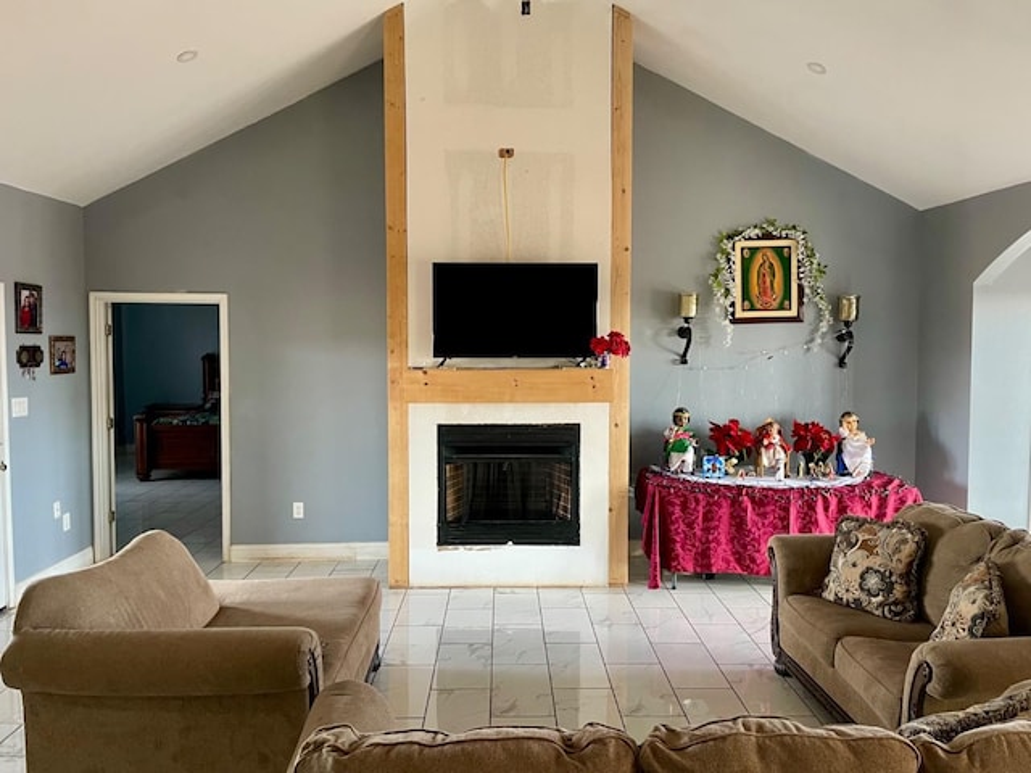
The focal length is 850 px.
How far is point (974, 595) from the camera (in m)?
2.92
